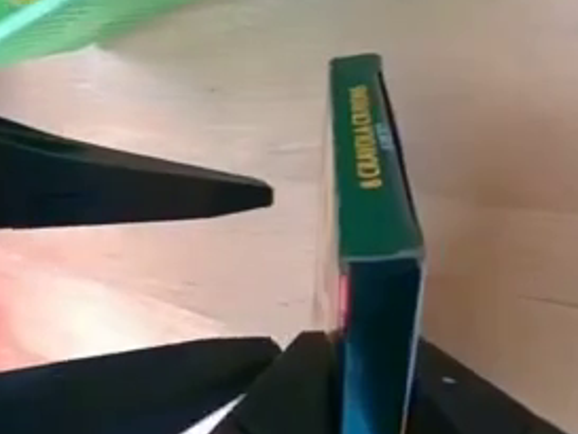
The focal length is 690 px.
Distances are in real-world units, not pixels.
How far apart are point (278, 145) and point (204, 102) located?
0.100 feet

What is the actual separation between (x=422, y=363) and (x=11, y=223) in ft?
0.239

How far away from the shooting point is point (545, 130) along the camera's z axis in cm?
13.0

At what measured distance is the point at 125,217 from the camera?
12.7 centimetres

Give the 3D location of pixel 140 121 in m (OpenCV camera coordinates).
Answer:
(-0.047, -0.030, 0.220)

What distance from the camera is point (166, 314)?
0.228 m

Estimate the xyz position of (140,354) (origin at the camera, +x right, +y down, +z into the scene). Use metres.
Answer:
(-0.033, 0.031, 0.154)

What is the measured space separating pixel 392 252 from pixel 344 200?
0.49 inches

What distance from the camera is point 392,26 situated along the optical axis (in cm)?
15.0

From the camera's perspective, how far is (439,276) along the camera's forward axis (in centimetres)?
15.1

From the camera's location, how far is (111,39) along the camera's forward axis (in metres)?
0.223

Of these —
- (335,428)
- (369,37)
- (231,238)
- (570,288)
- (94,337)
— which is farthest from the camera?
(94,337)

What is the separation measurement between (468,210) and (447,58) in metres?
0.032

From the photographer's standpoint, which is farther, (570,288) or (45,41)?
(45,41)

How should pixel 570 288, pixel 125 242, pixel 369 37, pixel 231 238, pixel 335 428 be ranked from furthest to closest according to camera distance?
pixel 125 242
pixel 231 238
pixel 369 37
pixel 570 288
pixel 335 428

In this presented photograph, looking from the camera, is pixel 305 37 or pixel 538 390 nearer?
pixel 538 390

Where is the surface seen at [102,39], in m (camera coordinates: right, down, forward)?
(-0.059, -0.057, 0.223)

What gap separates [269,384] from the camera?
3.26 inches

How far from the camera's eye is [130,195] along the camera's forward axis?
12.7 centimetres

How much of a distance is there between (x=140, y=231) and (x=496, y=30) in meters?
0.138

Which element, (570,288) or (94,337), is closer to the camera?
(570,288)

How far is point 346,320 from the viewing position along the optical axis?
0.257ft

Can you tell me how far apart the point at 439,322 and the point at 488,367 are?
0.57 inches
